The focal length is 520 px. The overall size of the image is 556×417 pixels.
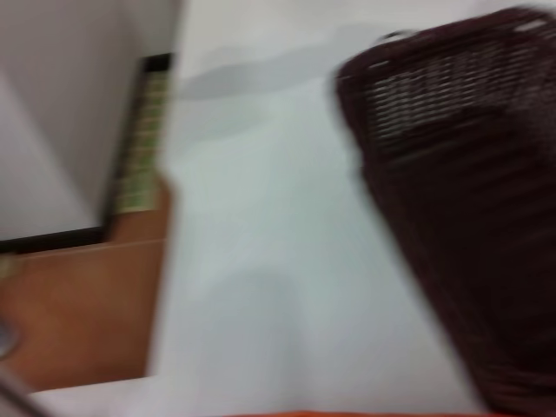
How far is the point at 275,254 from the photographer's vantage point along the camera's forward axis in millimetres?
416

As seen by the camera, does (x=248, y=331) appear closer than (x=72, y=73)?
Yes

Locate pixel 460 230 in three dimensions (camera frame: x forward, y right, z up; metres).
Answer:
(0.396, 0.133, -0.016)

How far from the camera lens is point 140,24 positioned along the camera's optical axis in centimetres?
168.8

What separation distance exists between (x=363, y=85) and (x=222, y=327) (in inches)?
8.67

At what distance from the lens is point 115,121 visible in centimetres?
146.6

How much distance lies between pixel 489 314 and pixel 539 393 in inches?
4.05

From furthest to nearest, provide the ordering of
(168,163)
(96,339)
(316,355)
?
(96,339), (168,163), (316,355)

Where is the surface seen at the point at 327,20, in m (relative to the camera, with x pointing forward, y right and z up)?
(0.620, 0.051, 0.222)

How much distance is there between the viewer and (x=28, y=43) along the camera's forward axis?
1072 millimetres

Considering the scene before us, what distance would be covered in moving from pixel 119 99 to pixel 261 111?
3.553 ft

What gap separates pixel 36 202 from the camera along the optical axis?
1.235 metres

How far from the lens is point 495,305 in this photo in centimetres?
35.5

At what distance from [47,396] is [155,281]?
372mm

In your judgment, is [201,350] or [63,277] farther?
[63,277]

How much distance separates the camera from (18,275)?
1.276 m

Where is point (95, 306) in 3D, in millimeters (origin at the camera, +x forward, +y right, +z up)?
(1181, -419, -215)

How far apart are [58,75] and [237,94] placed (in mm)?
791

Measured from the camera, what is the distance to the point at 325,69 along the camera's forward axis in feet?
1.847

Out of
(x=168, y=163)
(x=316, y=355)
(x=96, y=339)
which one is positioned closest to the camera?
(x=316, y=355)

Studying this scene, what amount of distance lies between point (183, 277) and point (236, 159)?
13.2cm

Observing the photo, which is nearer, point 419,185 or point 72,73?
point 419,185

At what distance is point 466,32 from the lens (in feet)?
1.379
